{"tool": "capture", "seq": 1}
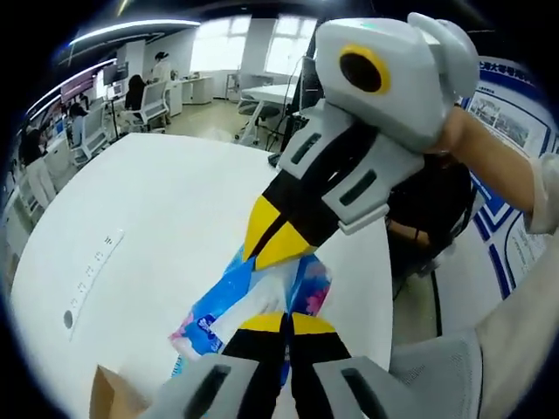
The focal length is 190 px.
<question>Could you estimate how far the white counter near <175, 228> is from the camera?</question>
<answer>roughly 31.6cm</answer>
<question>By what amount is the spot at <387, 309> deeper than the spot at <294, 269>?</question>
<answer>roughly 16.7cm</answer>
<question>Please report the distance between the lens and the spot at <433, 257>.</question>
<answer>roughly 68.1cm</answer>
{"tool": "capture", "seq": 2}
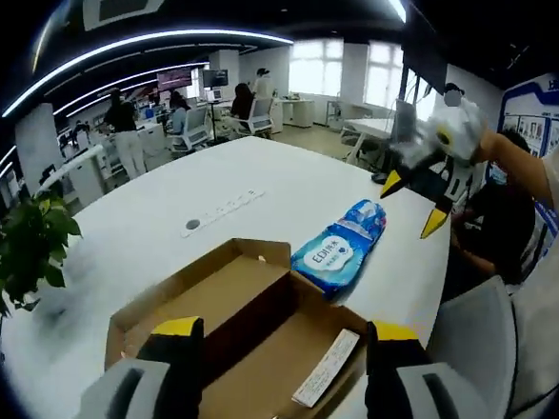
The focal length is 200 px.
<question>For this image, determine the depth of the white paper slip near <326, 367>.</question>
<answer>roughly 18.1cm</answer>
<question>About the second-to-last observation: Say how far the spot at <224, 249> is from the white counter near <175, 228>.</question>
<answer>roughly 11.8cm</answer>
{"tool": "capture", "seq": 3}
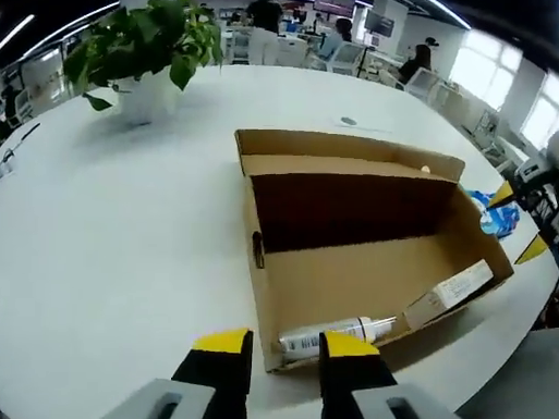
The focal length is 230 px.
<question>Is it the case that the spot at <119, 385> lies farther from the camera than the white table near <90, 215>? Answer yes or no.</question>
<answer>no</answer>
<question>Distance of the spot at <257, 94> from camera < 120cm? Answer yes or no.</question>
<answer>yes</answer>
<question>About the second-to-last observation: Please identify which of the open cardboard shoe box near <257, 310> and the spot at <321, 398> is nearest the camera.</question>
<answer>the spot at <321, 398></answer>
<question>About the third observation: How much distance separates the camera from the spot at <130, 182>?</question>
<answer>roughly 30.3cm</answer>
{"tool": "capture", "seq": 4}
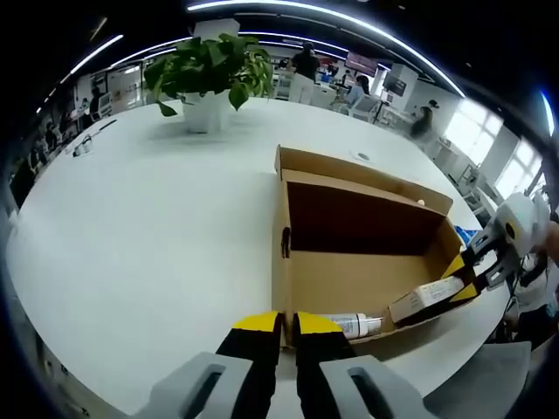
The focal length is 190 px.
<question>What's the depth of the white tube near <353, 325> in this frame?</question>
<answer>roughly 16.0cm</answer>
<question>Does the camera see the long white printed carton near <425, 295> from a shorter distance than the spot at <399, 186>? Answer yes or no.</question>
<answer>yes</answer>
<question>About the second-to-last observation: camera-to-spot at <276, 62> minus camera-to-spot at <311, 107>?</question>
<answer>roughly 188.2cm</answer>
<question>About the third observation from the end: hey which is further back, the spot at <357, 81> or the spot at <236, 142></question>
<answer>the spot at <357, 81></answer>
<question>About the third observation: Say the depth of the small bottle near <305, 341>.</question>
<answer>roughly 15.9cm</answer>
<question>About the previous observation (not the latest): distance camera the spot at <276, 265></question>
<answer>roughly 23.6cm</answer>
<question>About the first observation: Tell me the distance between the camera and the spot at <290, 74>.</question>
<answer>roughly 295.1cm</answer>
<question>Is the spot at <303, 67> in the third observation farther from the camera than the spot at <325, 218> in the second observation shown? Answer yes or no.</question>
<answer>yes</answer>
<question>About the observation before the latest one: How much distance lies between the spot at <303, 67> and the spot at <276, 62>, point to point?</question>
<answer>roughly 38.6cm</answer>
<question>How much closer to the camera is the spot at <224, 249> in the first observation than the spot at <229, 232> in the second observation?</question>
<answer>16.9cm</answer>
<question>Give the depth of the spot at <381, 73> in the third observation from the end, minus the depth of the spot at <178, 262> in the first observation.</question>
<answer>290.9cm</answer>
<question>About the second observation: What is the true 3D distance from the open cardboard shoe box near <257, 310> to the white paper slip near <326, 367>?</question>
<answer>roughly 12.3cm</answer>
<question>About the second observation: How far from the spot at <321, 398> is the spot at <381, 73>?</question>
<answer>roughly 491.2cm</answer>
